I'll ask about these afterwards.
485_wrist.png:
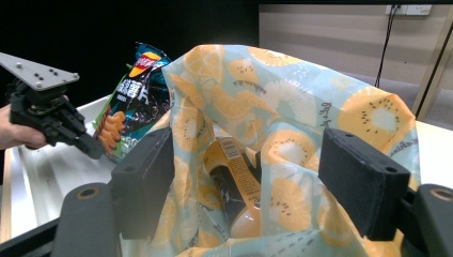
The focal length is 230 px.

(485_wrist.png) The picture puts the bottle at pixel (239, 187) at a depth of 25 cm.
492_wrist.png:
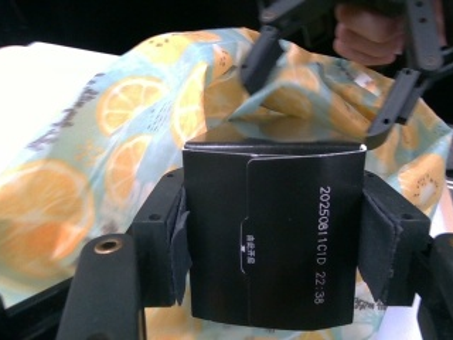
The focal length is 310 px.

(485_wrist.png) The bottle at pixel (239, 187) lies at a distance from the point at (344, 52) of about 144 cm.
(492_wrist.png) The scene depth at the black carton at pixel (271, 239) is 8 cm.
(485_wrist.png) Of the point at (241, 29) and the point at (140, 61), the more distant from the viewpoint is the point at (241, 29).
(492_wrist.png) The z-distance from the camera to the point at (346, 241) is 8 cm.
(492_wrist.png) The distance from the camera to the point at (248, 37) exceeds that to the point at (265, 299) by 11 cm.
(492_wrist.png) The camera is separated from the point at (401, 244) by 7 cm.
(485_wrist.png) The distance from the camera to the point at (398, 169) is 6 cm.
